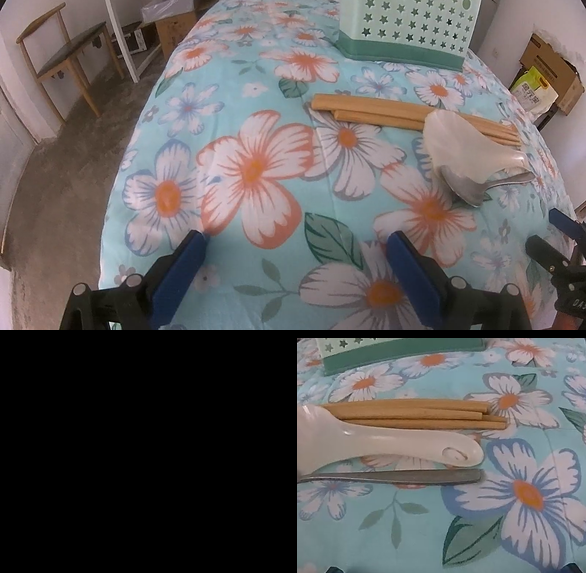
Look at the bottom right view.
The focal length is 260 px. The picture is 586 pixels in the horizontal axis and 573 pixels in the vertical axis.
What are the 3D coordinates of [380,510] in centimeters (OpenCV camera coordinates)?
(-3.0, 2.6, 12.2)

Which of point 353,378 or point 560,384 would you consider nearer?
point 560,384

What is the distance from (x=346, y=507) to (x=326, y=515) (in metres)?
0.012

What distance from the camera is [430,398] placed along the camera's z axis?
0.591ft

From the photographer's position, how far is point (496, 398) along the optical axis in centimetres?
17.9

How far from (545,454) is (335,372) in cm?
23.3

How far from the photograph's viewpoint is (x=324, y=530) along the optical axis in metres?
0.116

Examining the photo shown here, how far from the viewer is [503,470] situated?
13.3cm

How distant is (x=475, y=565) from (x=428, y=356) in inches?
7.68

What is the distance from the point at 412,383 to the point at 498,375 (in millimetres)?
68

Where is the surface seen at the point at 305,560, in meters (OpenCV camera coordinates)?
(-0.065, 0.047, 0.105)

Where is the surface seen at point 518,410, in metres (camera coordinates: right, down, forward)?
(0.051, -0.031, 0.168)

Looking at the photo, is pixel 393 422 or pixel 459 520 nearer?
pixel 459 520

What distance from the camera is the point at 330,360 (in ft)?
0.883

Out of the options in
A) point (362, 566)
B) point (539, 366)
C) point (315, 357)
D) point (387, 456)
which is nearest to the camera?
point (362, 566)

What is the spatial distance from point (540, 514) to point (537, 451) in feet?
0.138

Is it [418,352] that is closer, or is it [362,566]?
[362,566]

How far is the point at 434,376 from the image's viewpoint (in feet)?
0.683

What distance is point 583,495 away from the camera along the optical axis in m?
0.121

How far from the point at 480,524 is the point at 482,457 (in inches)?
1.61

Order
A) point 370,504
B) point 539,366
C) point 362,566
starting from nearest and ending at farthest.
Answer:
point 362,566 < point 370,504 < point 539,366

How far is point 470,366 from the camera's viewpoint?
0.711ft

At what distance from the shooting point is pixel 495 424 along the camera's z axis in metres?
0.157
